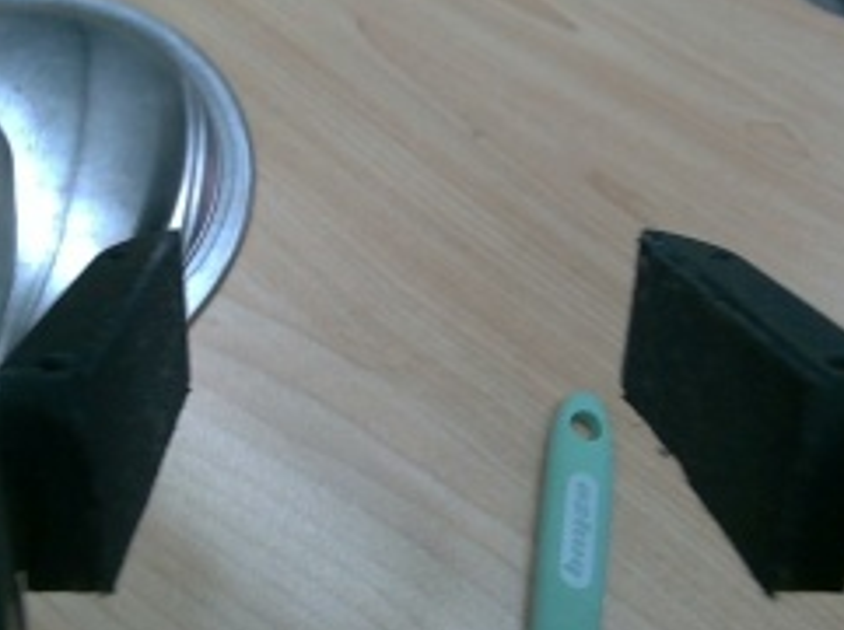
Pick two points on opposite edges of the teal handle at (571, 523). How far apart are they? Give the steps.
Actual size ≈ 1.5 cm
Opposite edges: (539, 521), (605, 527)
Apparent size = √((605 − 539)² + (527 − 521)²) = 66 px
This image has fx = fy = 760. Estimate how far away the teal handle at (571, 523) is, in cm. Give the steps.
Depth = focal length × actual size / apparent size = 760 × 1.5 / 66 = 17.3 cm
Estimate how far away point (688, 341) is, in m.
0.086
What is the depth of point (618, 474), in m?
0.178
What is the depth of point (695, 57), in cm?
25.8
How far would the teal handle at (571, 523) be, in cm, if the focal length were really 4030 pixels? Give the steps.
Depth = focal length × actual size / apparent size = 4030 × 1.5 / 66 = 91.6 cm
